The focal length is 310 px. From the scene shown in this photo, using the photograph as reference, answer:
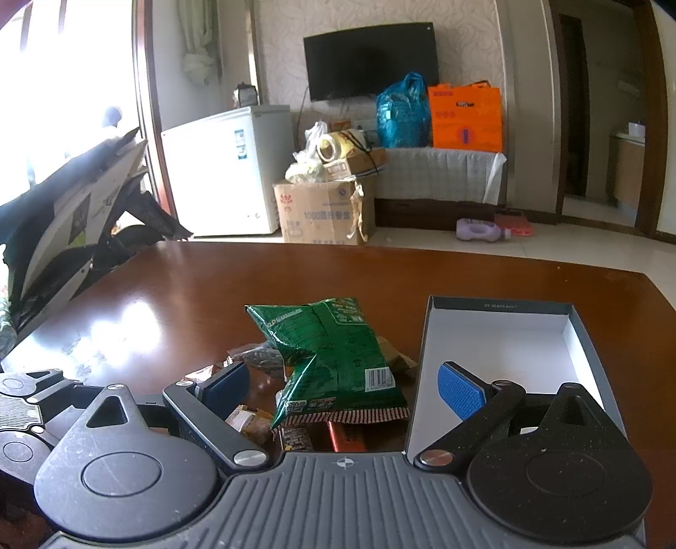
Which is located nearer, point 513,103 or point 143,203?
point 143,203

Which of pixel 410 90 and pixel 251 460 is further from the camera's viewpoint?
pixel 410 90

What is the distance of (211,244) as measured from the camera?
0.693 meters

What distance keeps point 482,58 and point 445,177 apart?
97.8cm

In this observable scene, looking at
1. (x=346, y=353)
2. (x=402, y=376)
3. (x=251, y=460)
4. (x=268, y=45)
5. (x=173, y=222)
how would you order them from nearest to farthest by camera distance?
(x=251, y=460) → (x=346, y=353) → (x=402, y=376) → (x=173, y=222) → (x=268, y=45)

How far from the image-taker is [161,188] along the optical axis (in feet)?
7.039

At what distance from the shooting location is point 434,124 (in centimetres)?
159.3

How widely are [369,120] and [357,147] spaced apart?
0.722 m

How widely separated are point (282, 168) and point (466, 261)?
1883mm

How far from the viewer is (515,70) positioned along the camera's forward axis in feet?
4.903

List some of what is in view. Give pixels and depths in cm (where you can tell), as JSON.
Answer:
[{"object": "tape roll", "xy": [332, 145], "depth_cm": 152.9}, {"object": "scooter", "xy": [76, 220]}, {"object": "cloth-covered cabinet", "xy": [444, 178], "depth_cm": 171.4}, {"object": "orange box", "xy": [464, 118], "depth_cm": 148.9}, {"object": "torn cardboard carton", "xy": [323, 210], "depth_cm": 165.4}, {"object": "blue plastic bag", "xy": [402, 112], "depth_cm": 163.5}]

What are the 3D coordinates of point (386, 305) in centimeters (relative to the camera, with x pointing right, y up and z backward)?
(5.2, -2.1, -41.0)

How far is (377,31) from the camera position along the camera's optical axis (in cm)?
160.0

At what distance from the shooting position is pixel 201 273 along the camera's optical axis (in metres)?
0.565

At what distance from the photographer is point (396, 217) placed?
76.95 inches

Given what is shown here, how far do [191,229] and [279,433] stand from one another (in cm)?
239.7

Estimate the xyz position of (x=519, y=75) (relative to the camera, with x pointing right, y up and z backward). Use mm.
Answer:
(1151, 1426, -1505)

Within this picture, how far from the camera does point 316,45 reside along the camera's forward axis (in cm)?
177.5
